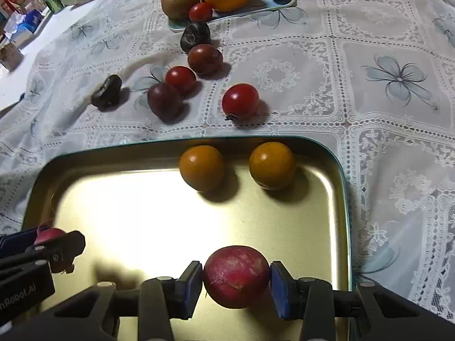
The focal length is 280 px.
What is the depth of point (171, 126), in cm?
27.6
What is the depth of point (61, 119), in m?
0.30
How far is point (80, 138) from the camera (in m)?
0.28
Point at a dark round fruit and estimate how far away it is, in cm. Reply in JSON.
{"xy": [204, 59], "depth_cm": 27.1}
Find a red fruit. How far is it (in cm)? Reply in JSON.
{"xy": [236, 273], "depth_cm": 12.5}
